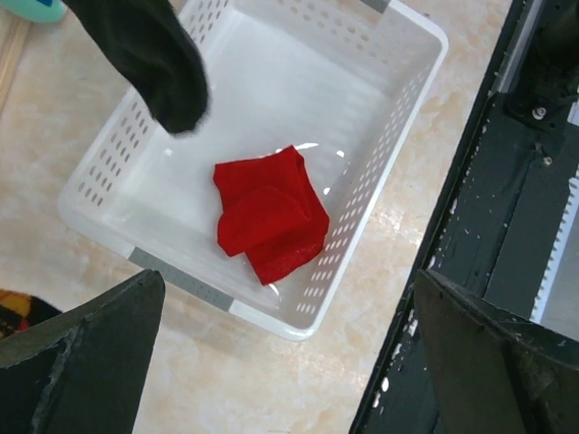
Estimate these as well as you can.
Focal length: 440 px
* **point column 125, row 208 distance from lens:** 39.2cm.
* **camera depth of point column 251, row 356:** 39.1cm.
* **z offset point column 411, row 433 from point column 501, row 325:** 30.5cm.
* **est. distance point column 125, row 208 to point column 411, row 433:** 33.1cm.
